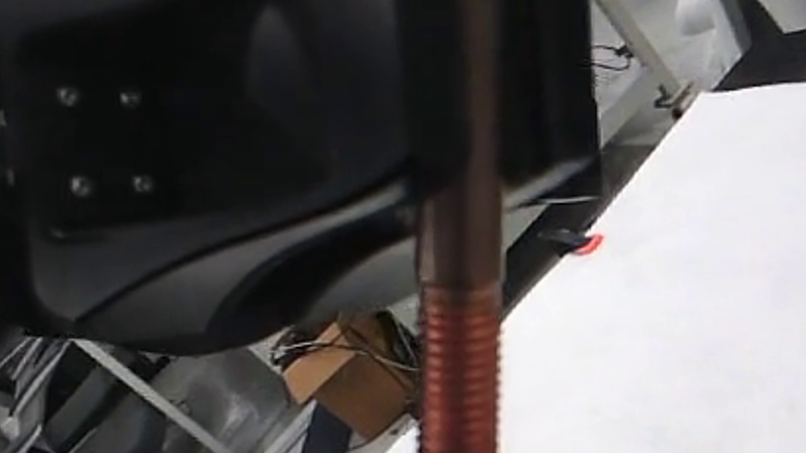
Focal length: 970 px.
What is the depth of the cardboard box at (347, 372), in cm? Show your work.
Physical size: about 28.1 cm
Edges: (318, 339), (393, 423)
Size in the image = sqrt((393 - 318)^2 + (423 - 339)^2) = 113 px
Distance from the camera = focal length * physical size / size in the image = 970 * 28.1 / 113 = 241.2 cm
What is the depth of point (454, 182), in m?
0.100
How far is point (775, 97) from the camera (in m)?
0.671
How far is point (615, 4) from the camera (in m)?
2.383
